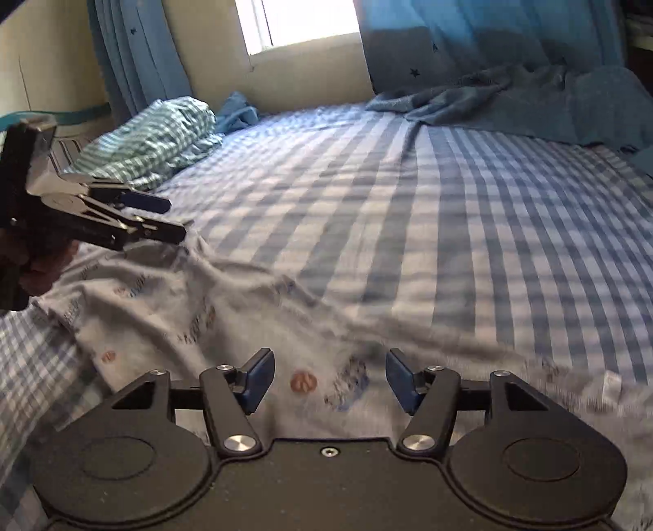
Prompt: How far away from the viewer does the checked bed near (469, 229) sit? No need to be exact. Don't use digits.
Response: Thirty centimetres.

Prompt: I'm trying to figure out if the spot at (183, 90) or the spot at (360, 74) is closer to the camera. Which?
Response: The spot at (360, 74).

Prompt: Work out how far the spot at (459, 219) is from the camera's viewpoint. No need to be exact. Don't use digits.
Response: Thirty-two centimetres.

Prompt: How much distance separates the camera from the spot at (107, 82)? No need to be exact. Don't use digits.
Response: One hundred centimetres.

